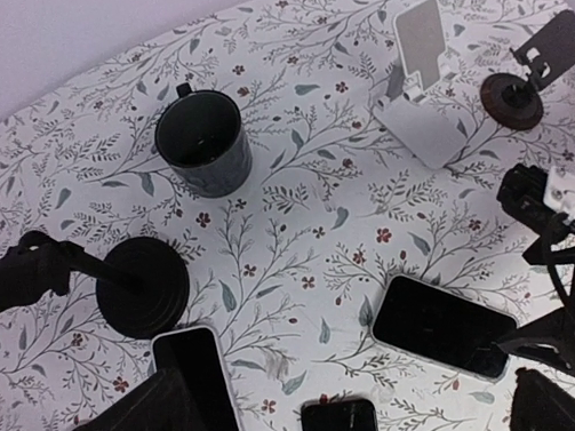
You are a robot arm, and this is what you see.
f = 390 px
Operator: To stop the dark phone at pixel (426, 321) from being pushed sideways into the dark mug at pixel (201, 138), which side of the dark phone at pixel (426, 321) should a stopper go on, left or right, as the camera sees it?
a. left
b. right
Robot: a. left
Operator: If you had to point to where the dark mug at pixel (201, 138) is, would you point right or left of centre?
a. left
b. right
Robot: a. left
Operator: Suppose the picture is rotated 270 degrees counterclockwise. Is the dark phone at pixel (426, 321) then in the bottom or top half?
a. bottom
b. top
Robot: a. bottom
Operator: Ranking the objects by how close they appear to the image's bottom edge, closest first, does the dark mug at pixel (201, 138) rank above the dark phone at pixel (426, 321)?
a. yes
b. no
Robot: b. no
